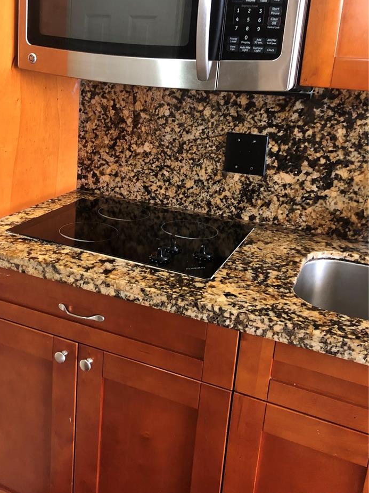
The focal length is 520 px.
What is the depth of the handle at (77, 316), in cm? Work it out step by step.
Opposite edges: (57, 307), (104, 321)
Real size ≈ 11.6 cm
Size in pixels = sqrt((104 - 57)^2 + (321 - 307)^2) = 49 px
Distance from the camera = focal length * real size / size in pixels = 520 * 11.6 / 49 = 123.1 cm
